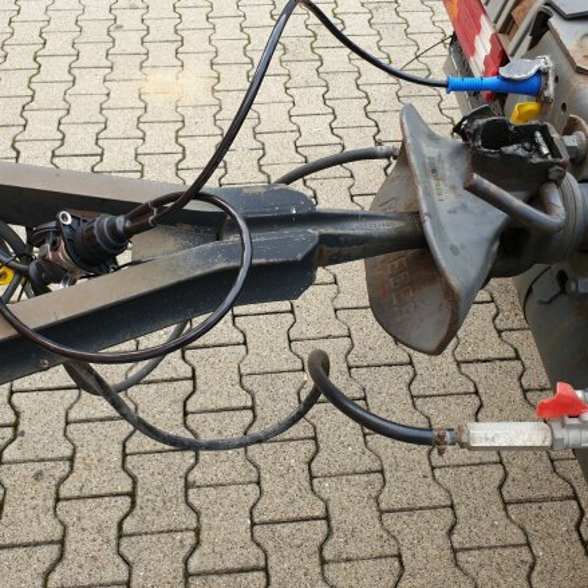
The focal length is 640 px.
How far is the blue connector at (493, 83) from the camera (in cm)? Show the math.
Endpoints: (446, 87), (541, 84)
True size ≈ 14.4 cm
Size in pixels = √((541 - 446)² + (87 - 84)²) = 95 px
Depth = focal length · true size / size in pixels = 640 · 14.4 / 95 = 97.0 cm
